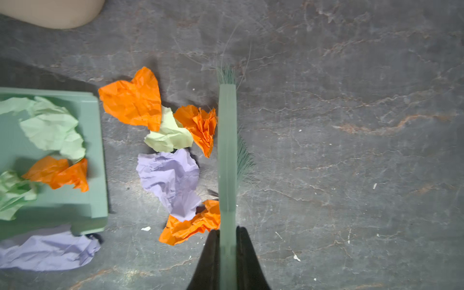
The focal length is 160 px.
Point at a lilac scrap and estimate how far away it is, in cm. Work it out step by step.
Location: (168, 171)
Edge pixels: (165, 152), (173, 216)
Size in the image = sqrt((173 - 165)^2 + (216 - 152)^2) = 64 px
Actual size ≈ 7.6 cm
Distance from the camera = focal length * actual size / size in the image = 160 * 7.6 / 64 = 19.0 cm
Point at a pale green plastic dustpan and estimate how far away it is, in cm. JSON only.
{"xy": [61, 206], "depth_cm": 19.3}
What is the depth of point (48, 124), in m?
0.158
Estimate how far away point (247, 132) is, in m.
0.197
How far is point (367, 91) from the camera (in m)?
0.202
